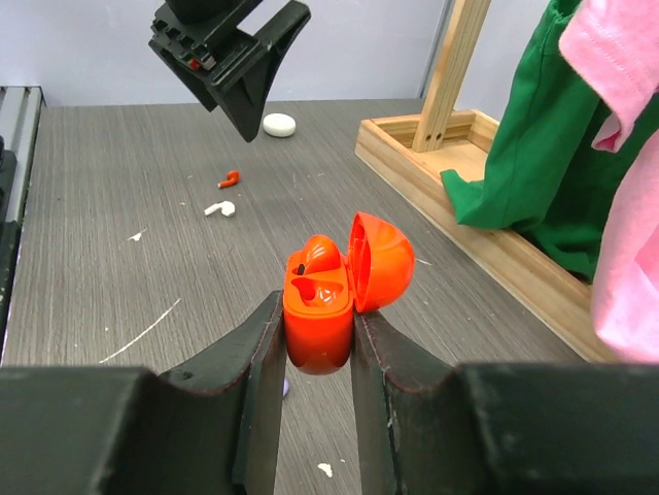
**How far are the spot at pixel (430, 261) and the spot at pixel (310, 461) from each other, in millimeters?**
248 mm

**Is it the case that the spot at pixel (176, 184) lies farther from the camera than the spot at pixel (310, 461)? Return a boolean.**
true

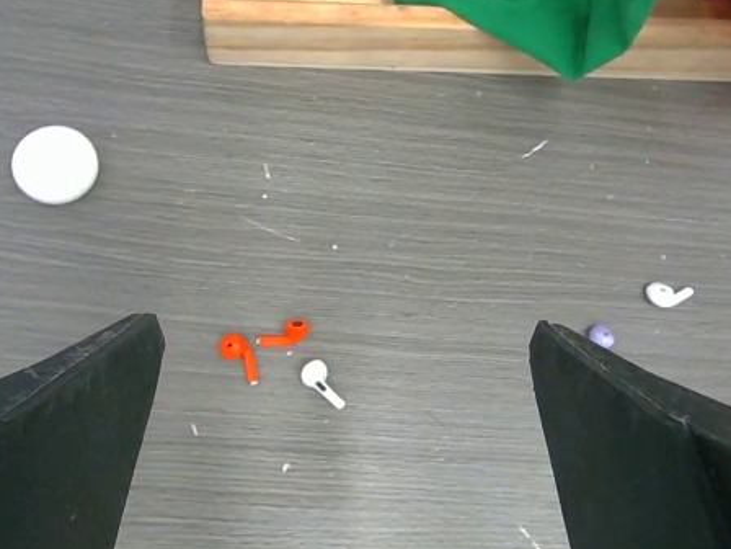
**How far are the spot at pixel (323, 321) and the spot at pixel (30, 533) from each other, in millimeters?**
304 mm

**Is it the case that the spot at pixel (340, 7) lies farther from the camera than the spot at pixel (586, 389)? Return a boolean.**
true

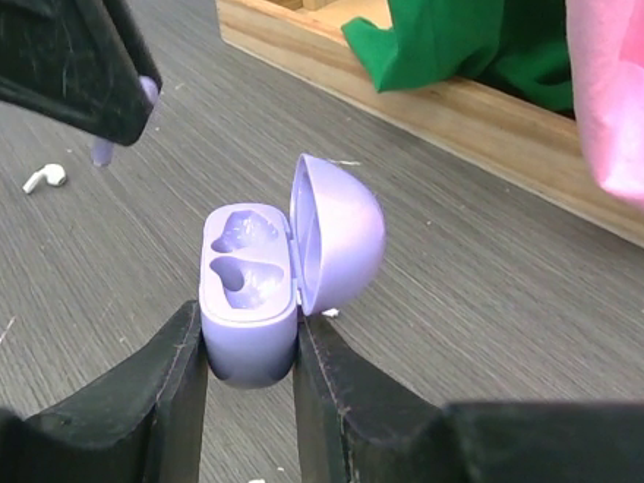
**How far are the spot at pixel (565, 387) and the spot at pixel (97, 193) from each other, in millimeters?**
322 mm

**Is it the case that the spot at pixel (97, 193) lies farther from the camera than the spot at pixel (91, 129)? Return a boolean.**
true

